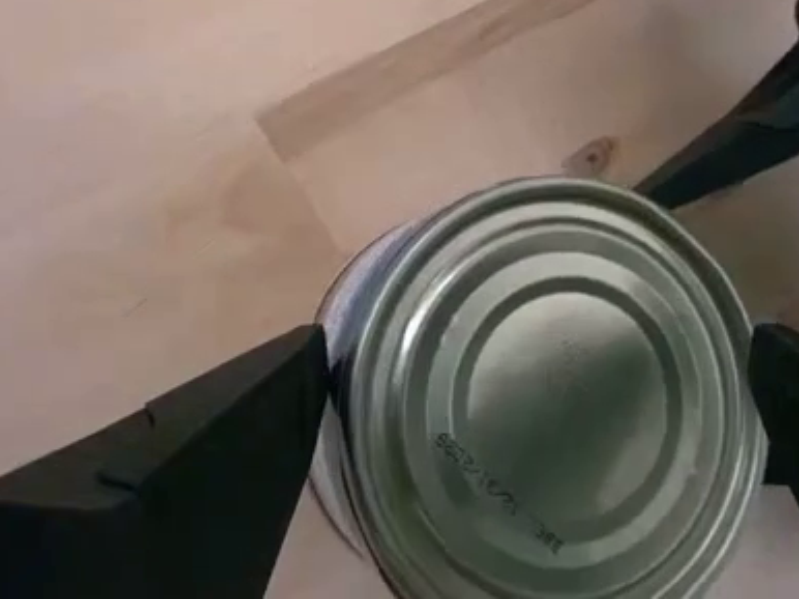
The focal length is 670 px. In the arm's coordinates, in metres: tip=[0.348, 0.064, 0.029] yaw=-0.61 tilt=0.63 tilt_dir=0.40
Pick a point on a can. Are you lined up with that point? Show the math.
Can: pixel (539, 394)
Going straight down, the gripper lands at: (530, 349)
Error right in the image ≈ 0.002 m
Error up in the image ≈ -0.007 m
Image right, in the arm's axes = (cos(yaw), sin(yaw)) = (cos(-0.61), sin(-0.61)) = (0.820, -0.573)
Image up, in the arm's axes = (-sin(yaw), cos(yaw)) = (0.573, 0.820)
Move = error right × image right + error up × image up = 0.002 × (0.820, -0.573) + (-0.007) × (0.573, 0.820) = (-0.002, -0.007) m
New position = tip + move = (0.348, 0.064) + (-0.002, -0.007) = (0.346, 0.057) m
Distance to move = √((-0.002)² + (-0.007)²) = 0.007 m
Lined up (within 0.02 m)? 0.007 < 0.02, so yes
